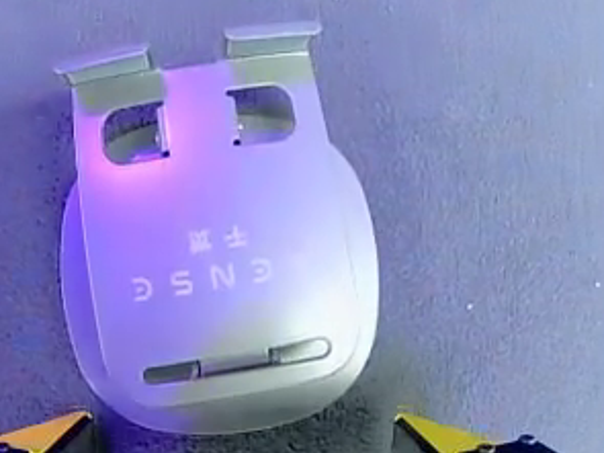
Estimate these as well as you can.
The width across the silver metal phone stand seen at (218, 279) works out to 8.3 cm.
